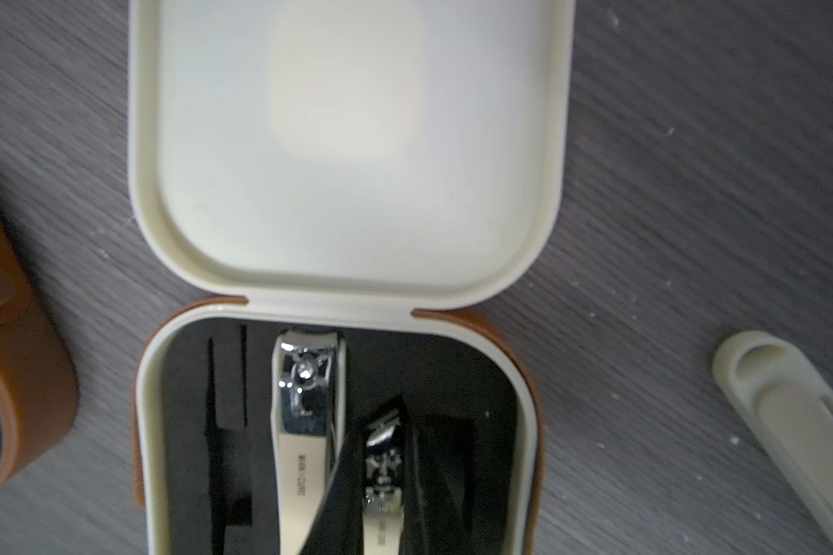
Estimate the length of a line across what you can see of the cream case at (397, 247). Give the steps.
Real span ≈ 11.1 cm
Endpoints: (151, 247), (541, 247)
Span in the image = 541 - 151 = 390 px
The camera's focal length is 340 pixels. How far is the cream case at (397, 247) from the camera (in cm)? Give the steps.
Depth = focal length * real span / span in the image = 340 * 11.1 / 390 = 9.7 cm
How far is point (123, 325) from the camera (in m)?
0.11
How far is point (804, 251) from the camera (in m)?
0.09
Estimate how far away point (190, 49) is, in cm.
9.1
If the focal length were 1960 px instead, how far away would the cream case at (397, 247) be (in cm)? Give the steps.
Depth = focal length * real span / span in the image = 1960 * 11.1 / 390 = 55.8 cm
